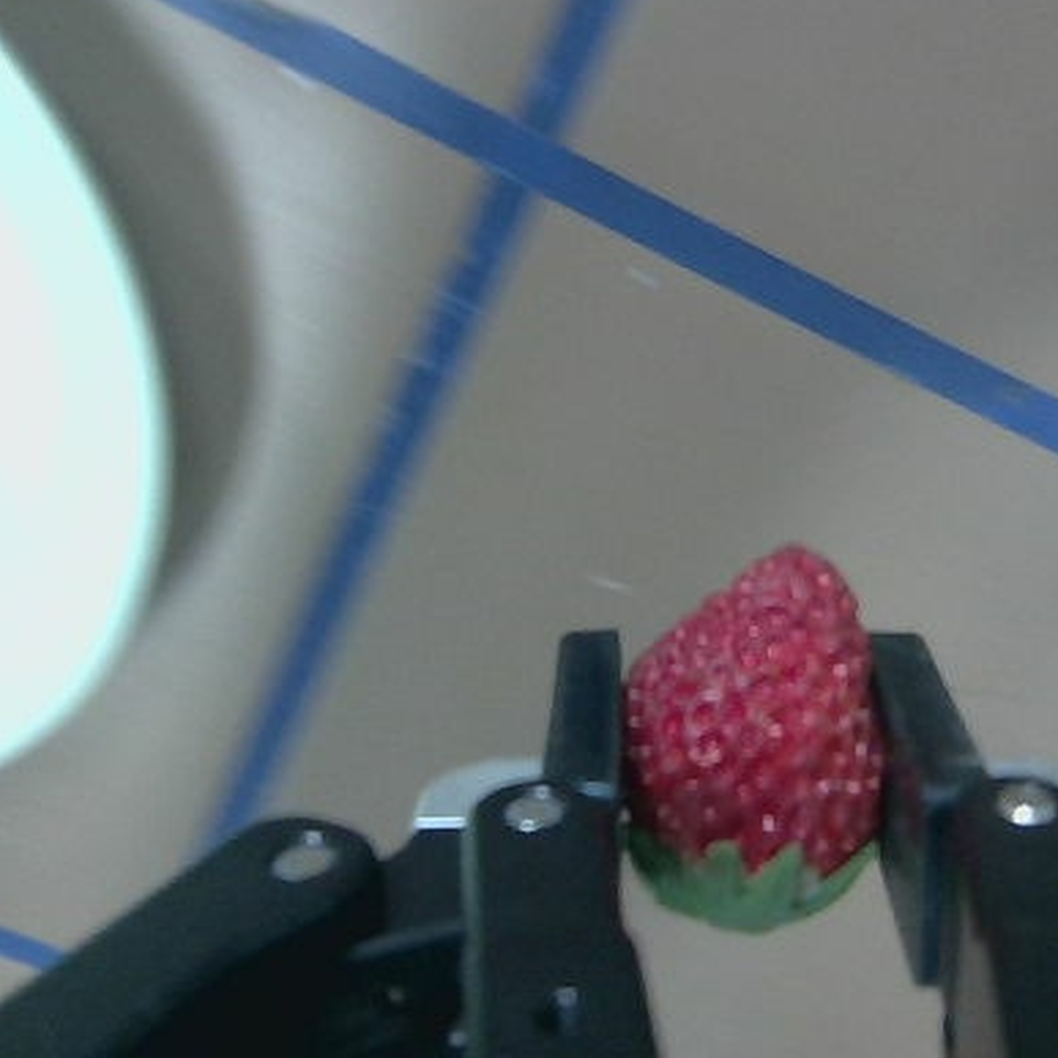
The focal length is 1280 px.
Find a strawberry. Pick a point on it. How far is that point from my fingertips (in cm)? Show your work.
Where the fingertips would meet: at (745, 708), depth ≈ 15.9 cm
Strawberry: at (755, 755), depth ≈ 13.0 cm
Ahead = object depth - fingertip depth = 13.0 - 15.9 = -2.9 cm
Right of the fingertips ≈ -0.1 cm
Down from the fingertips ≈ -0.2 cm
Total distance = sqrt(ahead^2 + right^2 + down^2) = sqrt((-2.9)^2 + (-0.1)^2 + (-0.2)^2) = 2.9 cm
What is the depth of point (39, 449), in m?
0.245
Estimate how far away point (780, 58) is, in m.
0.220
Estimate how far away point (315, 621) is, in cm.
27.1
